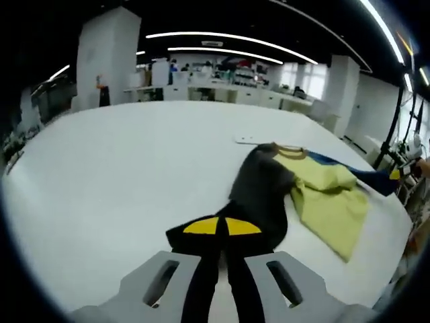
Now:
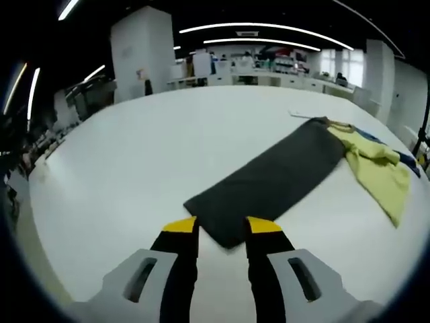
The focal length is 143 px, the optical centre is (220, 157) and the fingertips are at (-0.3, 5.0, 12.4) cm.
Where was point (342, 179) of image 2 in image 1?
[290, 217]
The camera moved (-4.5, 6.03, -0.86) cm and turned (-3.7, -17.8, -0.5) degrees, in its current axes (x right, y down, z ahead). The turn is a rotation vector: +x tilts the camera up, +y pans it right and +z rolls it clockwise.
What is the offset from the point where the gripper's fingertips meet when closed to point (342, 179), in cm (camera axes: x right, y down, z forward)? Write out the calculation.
In image 1: (290, 217)
Lens distortion: too large to triangulate
Depth ≈ 17.8 cm
Right of the camera ≈ 21.1 cm
Down from the camera ≈ 3.7 cm
From the fingertips = (right, down, depth) - fingertips = (21.1, 3.7, 17.8) - (-0.3, 5.0, 12.4) = (21.4, -1.3, 5.4) cm
Would the fingertips close on that exact spot? no
